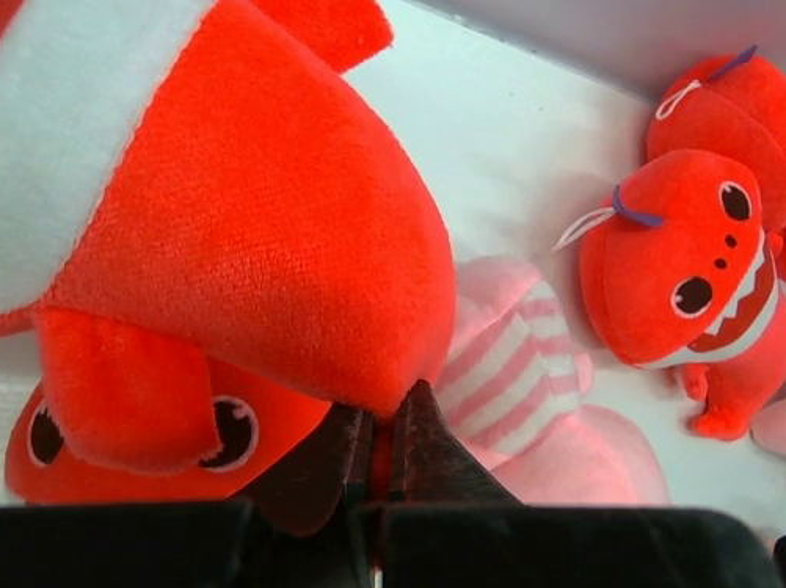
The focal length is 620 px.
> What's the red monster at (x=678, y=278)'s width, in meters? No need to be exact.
About 0.11 m across.
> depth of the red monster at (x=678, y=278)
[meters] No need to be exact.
0.33 m or so.
